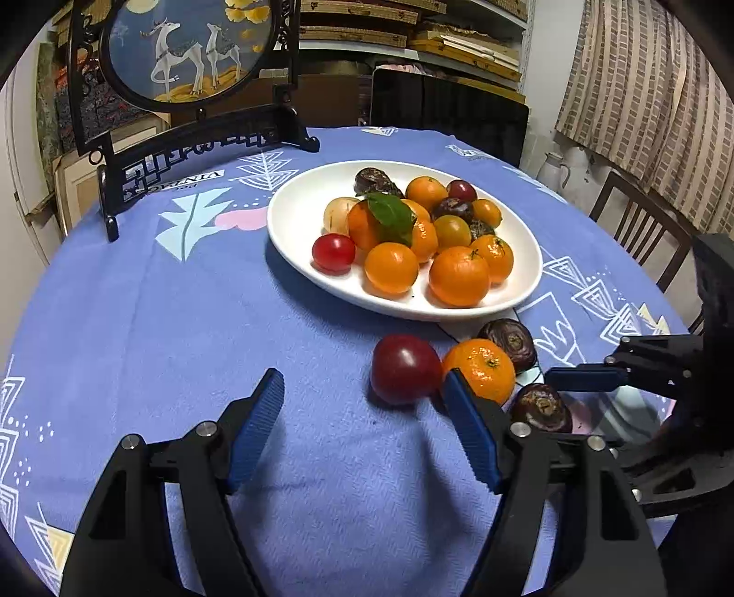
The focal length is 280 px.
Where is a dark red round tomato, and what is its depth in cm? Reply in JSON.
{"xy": [406, 367], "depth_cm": 13.4}
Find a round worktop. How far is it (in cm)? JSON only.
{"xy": [137, 321], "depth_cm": 16.9}
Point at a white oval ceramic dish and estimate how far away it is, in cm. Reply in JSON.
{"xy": [298, 215], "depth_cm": 25.4}
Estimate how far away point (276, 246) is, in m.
0.186
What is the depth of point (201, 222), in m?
0.268
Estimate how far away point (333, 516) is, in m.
0.105
